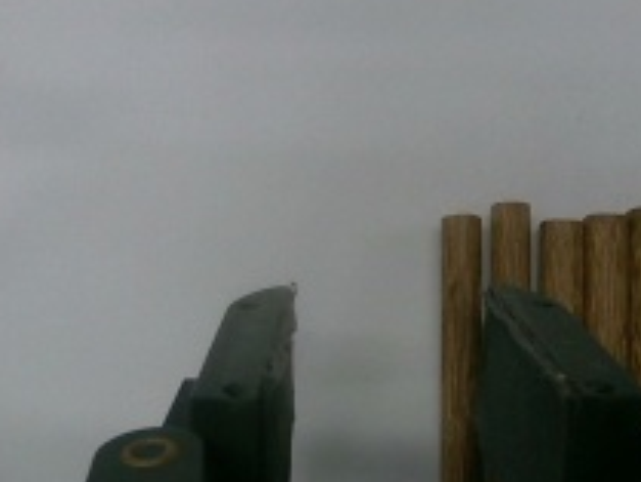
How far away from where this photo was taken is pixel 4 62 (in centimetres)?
14.2

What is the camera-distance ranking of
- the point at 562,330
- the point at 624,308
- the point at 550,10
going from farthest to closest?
the point at 550,10 > the point at 624,308 > the point at 562,330

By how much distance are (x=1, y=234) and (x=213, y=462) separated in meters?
0.087

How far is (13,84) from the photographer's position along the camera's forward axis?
5.53 inches

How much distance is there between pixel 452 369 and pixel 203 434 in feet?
0.194

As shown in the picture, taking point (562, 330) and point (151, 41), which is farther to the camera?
point (151, 41)

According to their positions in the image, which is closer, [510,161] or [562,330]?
[562,330]

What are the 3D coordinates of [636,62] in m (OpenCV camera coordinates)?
(0.059, -0.033, 0.126)

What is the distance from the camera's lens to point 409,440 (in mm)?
117

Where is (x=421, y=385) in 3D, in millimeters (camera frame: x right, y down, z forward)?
(18, 26, 119)

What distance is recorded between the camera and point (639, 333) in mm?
109

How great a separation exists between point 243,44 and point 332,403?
0.073 metres

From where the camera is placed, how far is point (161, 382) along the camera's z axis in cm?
12.5

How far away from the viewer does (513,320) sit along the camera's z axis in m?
0.083

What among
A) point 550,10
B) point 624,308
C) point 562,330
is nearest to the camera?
point 562,330

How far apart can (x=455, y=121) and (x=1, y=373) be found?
100mm

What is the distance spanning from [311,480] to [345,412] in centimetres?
1.4

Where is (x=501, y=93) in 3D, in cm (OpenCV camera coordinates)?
(3.4, -2.8, 12.8)

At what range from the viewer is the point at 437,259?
0.404 ft

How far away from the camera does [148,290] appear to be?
12.8 centimetres

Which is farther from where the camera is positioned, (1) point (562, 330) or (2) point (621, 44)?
(2) point (621, 44)

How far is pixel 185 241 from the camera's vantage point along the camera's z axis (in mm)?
129

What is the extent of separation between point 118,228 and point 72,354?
26 millimetres
